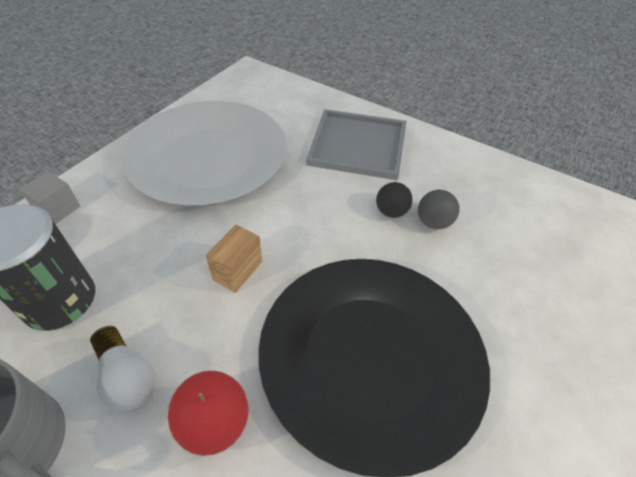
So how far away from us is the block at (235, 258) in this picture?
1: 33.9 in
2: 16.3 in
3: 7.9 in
2
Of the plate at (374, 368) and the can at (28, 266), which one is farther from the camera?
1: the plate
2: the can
1
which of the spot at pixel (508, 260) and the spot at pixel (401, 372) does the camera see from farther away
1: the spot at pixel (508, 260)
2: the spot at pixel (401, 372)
1
